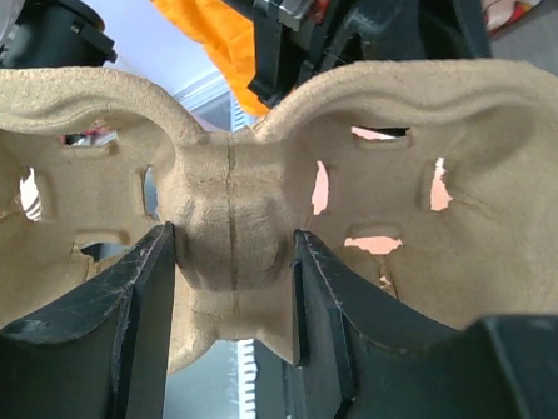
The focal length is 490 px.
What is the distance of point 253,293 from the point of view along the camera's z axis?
154 mm

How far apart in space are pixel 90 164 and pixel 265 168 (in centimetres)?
7.2

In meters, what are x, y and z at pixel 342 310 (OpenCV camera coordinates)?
(0.010, 0.017, 0.084)

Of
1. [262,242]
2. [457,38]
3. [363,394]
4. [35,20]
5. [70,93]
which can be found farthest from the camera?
[35,20]

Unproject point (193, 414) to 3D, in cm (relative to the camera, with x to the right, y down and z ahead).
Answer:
(-11.4, 27.0, 65.5)

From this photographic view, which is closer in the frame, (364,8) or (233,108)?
(364,8)

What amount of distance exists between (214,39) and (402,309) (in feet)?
2.04

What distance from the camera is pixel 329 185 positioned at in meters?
0.18

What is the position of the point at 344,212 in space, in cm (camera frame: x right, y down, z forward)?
(2.4, 0.1, 18.8)

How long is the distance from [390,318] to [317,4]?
0.301 feet

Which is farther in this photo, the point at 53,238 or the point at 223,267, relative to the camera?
the point at 53,238

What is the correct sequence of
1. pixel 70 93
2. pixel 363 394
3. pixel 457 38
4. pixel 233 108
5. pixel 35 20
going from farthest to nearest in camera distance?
pixel 233 108 > pixel 35 20 > pixel 457 38 > pixel 70 93 > pixel 363 394

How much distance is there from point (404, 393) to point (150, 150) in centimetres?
13.6

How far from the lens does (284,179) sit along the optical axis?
0.458 feet

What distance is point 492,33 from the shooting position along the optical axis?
59.8 centimetres

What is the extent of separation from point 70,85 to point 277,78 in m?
0.09

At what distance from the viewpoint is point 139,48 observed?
825 millimetres

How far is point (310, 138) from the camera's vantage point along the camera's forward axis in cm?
15.5

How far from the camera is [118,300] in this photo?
0.09m

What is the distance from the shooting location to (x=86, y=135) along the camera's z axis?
0.550ft

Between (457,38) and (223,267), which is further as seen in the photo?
(457,38)

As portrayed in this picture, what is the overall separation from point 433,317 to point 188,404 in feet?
1.87

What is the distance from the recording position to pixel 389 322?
0.254ft
